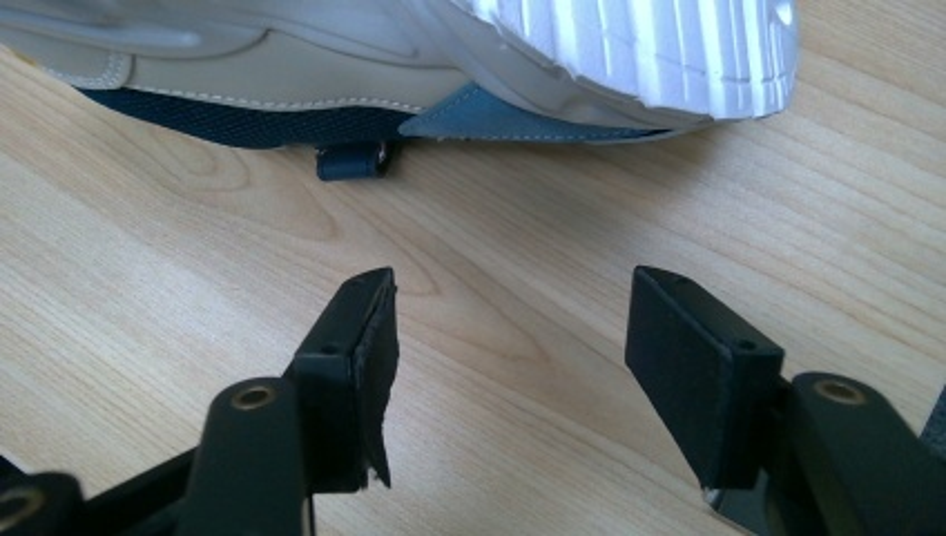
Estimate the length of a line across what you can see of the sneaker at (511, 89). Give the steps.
Actual span: about 17.1 cm
Opposite edges: (79, 89), (790, 89)
Span in the image = 790 - 79 = 711 px
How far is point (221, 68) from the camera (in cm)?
10.2
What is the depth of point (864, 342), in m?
0.143
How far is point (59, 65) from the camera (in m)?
0.103
